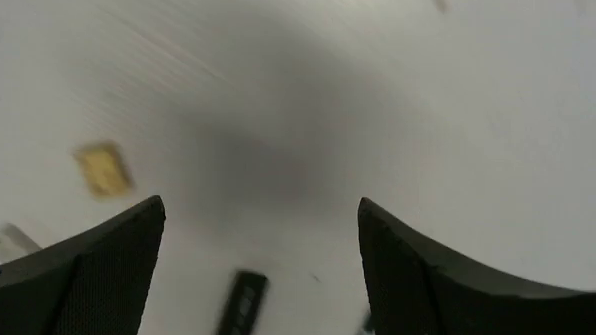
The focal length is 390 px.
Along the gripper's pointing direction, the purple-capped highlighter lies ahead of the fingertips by 0.7 cm.
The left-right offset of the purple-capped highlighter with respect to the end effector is 2.0 cm left.
